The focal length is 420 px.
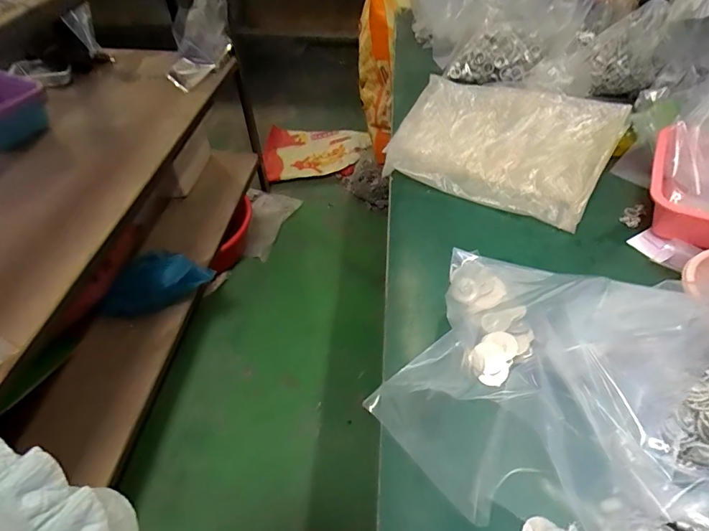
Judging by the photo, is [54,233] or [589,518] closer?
[589,518]

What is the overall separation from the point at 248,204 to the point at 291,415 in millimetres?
808

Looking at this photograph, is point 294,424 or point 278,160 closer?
point 294,424

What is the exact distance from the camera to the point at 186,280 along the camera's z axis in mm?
1081

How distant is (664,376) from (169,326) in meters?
1.042

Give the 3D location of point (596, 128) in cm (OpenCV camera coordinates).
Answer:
(38.2, -21.7, 65.5)

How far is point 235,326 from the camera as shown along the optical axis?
1.314 metres

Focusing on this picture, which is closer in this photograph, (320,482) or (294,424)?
(320,482)

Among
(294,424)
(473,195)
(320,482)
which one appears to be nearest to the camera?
(473,195)

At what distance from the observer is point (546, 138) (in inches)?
26.88

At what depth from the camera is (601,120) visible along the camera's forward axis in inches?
25.77

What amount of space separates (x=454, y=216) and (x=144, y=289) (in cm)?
82.1

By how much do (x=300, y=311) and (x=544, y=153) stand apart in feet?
2.931

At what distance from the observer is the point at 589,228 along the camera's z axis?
2.064ft

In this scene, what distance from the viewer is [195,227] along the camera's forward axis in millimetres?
1300

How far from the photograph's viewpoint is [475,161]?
0.708 m

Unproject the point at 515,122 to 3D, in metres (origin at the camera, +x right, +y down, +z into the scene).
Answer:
(0.276, -0.246, 0.714)

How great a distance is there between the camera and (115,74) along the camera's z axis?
3.955 ft

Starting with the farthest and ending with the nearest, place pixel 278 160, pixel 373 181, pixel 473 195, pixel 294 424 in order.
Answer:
1. pixel 278 160
2. pixel 373 181
3. pixel 294 424
4. pixel 473 195

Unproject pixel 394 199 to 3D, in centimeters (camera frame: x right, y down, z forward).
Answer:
(6.4, -10.5, 65.6)

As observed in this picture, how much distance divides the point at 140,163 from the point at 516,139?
0.985 meters

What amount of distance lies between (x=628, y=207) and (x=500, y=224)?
20.9cm

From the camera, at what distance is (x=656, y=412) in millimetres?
407
